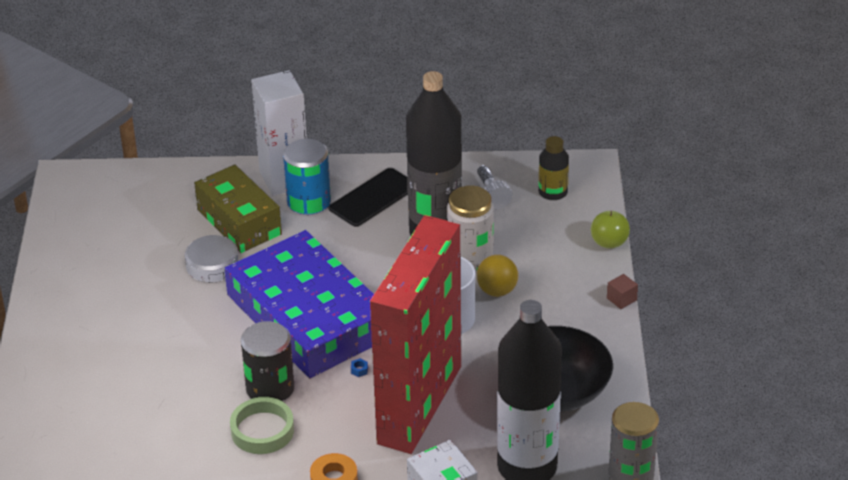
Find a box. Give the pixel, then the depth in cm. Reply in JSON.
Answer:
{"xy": [277, 124], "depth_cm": 340.0}

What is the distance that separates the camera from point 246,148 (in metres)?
4.649

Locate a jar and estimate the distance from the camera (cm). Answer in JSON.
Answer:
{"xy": [473, 221], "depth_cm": 326.4}

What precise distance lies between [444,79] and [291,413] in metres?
1.885

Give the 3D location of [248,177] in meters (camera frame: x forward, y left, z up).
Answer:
(3.433, 0.290, 0.103)

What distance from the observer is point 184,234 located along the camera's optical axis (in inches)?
134.69

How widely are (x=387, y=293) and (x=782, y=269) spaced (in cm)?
164.1

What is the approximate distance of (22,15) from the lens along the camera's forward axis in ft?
16.598

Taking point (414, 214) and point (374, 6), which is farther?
point (374, 6)

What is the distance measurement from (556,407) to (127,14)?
2.456 meters

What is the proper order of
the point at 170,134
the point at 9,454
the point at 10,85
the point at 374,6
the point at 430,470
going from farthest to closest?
1. the point at 374,6
2. the point at 170,134
3. the point at 10,85
4. the point at 9,454
5. the point at 430,470

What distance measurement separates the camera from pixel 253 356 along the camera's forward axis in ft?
10.019

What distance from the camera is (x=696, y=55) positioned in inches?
192.42

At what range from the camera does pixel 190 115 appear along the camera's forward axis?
15.565 feet

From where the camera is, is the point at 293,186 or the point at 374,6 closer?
the point at 293,186

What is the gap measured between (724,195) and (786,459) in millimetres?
780

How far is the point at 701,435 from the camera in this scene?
155.82 inches

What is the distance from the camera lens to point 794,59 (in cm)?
486.9

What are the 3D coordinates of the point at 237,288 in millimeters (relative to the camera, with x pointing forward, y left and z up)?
(3257, 292, -76)
